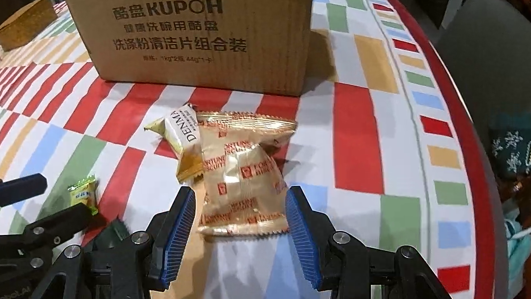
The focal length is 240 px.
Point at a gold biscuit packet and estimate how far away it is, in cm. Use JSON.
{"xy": [244, 181], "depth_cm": 13.5}
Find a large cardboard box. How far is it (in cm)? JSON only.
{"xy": [203, 4], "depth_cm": 15.7}
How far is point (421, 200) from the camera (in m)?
0.140
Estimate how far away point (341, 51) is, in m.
0.260
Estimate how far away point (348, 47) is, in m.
0.267
